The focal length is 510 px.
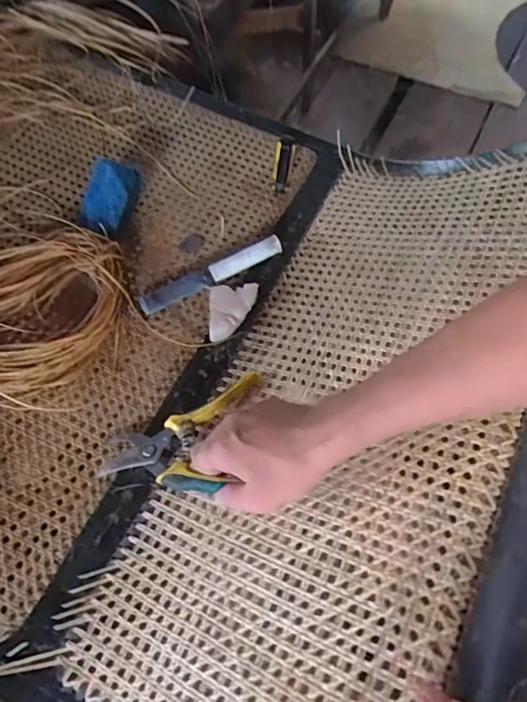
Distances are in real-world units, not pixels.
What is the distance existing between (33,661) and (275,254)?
489 mm

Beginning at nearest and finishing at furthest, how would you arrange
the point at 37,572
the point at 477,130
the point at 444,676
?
the point at 444,676, the point at 37,572, the point at 477,130

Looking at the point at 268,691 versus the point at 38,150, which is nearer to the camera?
the point at 268,691

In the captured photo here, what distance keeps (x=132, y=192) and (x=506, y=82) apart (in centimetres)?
160.4

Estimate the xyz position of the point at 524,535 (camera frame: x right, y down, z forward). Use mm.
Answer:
(197, 139, 383)

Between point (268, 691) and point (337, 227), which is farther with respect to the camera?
point (337, 227)

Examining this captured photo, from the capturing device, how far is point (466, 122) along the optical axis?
67.10 inches

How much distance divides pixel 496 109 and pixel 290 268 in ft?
4.850

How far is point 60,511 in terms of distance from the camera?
19.99 inches

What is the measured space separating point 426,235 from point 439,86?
1.423m

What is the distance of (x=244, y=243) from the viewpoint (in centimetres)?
65.6

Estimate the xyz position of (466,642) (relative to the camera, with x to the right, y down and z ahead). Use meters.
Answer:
(0.140, 0.201, 0.351)

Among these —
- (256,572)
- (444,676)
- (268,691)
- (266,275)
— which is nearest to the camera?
(444,676)

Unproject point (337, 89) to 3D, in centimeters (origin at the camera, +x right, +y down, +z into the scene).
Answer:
(25.2, -89.4, 173.4)

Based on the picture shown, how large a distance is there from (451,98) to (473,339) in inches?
67.16

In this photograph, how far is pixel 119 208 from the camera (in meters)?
0.625

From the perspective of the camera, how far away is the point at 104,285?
58.6 centimetres

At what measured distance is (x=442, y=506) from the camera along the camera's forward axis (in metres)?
0.400

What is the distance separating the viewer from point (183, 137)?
2.396 feet

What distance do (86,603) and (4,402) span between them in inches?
8.95

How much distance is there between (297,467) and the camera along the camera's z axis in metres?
0.392

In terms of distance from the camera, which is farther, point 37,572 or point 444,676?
point 37,572

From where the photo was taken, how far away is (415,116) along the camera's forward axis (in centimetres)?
169.7
